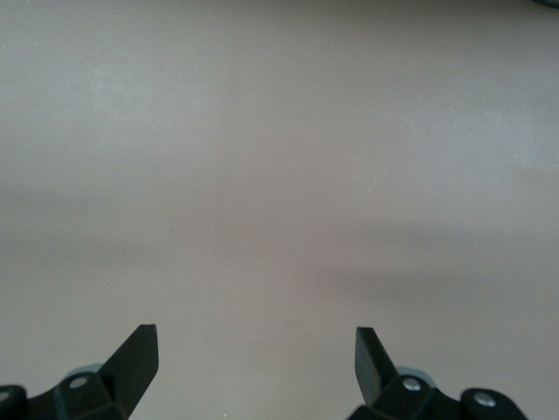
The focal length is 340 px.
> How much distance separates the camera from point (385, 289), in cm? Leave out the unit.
56.0
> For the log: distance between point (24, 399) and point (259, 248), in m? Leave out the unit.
0.447
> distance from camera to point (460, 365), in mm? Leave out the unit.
580
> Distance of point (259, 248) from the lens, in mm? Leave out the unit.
550
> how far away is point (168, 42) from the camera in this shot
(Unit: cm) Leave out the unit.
49.2
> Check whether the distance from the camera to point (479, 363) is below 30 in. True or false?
True
